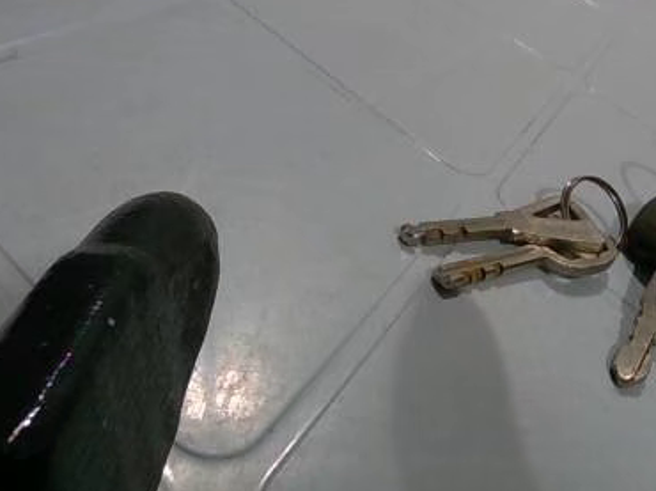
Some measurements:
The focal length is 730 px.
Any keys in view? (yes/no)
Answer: yes
